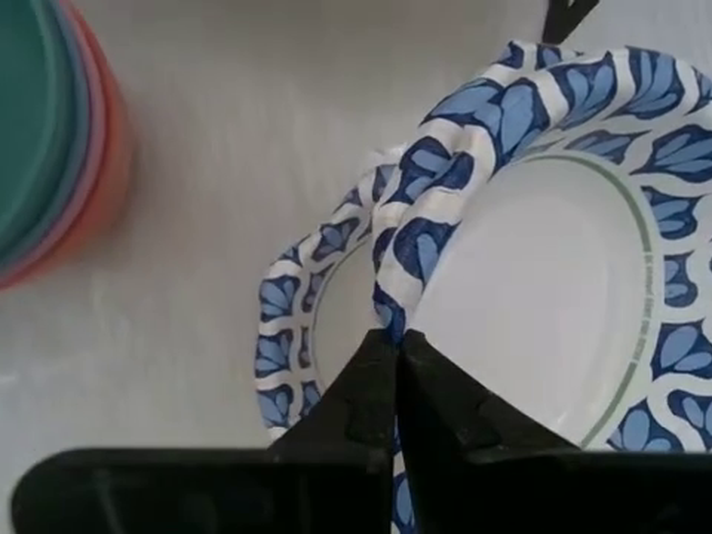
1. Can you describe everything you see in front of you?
Two white plates or shallow bowls with blue patterned rims overlap on a pale surface, and my dark gripper is at the rim of the upper one. A nested stack of round cups or bowls in green, blue, pink and orange is at the upper left. A small dark object is partly visible near the top edge.
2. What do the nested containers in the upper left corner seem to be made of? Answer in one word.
Plastic
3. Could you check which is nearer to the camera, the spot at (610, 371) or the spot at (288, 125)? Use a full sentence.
Looking at the spot at (610, 371) and the spot at (288, 125), what sits nearer the lens is the spot at (610, 371).
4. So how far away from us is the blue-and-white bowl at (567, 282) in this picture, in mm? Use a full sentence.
The blue-and-white bowl at (567, 282) has a depth from the camera of 168 mm.
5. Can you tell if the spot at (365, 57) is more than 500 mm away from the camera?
No.
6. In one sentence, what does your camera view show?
My black gripper is at the rim of a blue-and-white patterned plate that overlaps another one, with a stack of colourful round containers off to the left.
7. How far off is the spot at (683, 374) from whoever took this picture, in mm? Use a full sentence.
The distance between the lens and the spot at (683, 374) is 171 mm.
